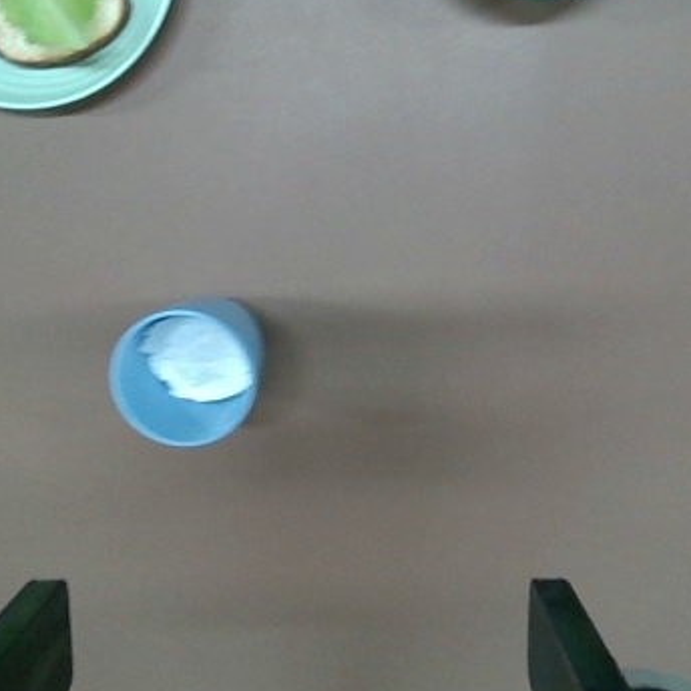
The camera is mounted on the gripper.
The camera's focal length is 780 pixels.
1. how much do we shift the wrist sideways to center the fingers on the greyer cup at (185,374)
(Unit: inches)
Left by 3.7 in.
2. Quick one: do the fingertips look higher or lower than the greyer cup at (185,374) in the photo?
Lower.
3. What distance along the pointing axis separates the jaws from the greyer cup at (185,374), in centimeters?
Approximately 32.4 cm.
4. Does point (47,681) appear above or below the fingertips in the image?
Below.
